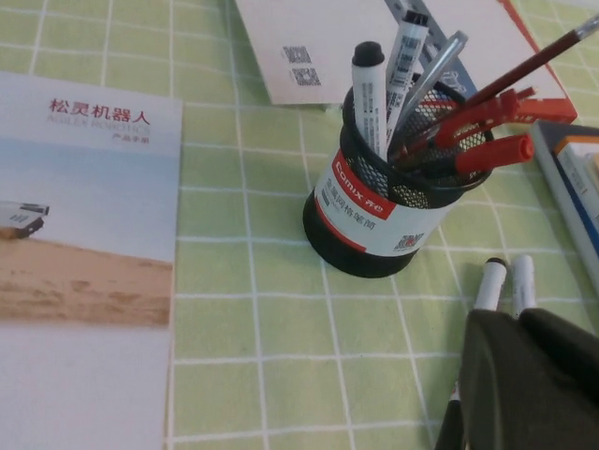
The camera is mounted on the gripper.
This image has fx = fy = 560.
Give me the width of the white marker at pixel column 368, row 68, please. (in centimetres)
1.5
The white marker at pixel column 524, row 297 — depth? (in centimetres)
37.6
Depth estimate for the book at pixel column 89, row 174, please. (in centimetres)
35.8
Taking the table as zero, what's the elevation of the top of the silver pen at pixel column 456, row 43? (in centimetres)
12.5
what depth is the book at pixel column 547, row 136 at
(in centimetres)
47.9
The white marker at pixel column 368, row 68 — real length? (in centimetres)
5.3
